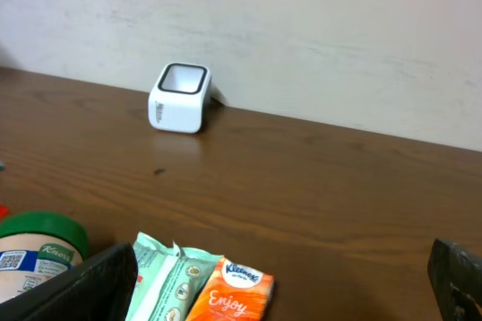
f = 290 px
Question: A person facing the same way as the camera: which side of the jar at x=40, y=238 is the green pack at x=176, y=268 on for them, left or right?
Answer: Right

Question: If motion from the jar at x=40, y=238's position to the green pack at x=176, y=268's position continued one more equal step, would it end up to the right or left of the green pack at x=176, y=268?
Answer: Right

